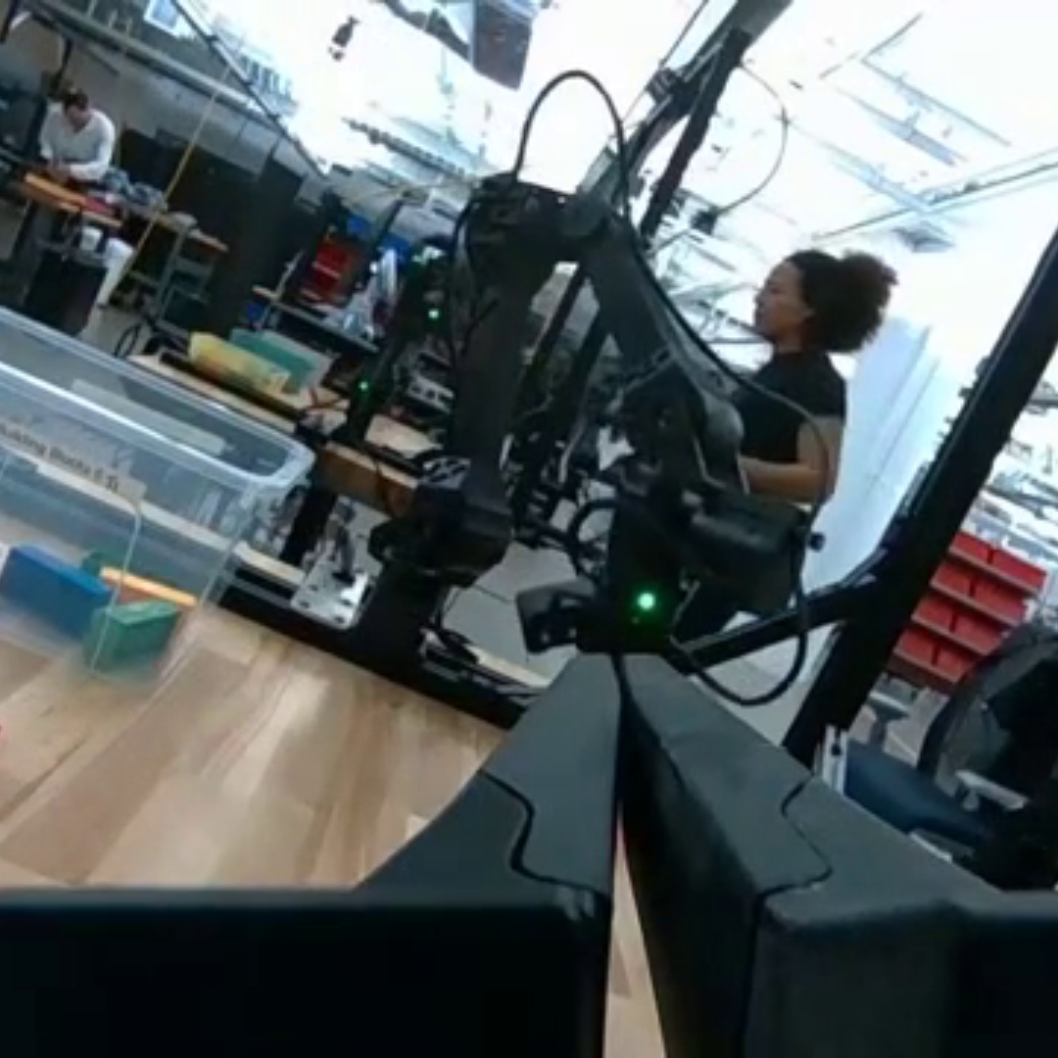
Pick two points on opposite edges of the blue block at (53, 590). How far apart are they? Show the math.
True size ≈ 5.5 cm
Opposite edges: (3, 565), (95, 611)
Apparent size = √((95 − 3)² + (611 − 565)²) = 103 px
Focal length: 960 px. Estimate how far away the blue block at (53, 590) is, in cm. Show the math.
Distance = focal length × true size ÷ apparent size = 960 × 5.5 ÷ 103 = 51.3 cm
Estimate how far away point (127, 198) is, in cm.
447.2
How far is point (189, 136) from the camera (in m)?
4.494
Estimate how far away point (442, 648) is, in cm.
81.8
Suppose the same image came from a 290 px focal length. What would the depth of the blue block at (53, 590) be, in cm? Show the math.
Distance = focal length × true size ÷ apparent size = 290 × 5.5 ÷ 103 = 15.5 cm
